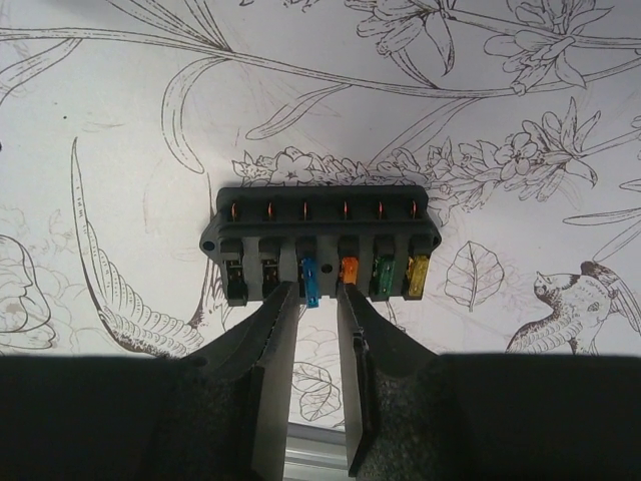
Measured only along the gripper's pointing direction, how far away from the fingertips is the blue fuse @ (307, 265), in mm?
17 mm
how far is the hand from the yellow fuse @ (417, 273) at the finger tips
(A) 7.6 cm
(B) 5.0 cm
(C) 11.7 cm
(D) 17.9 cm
B
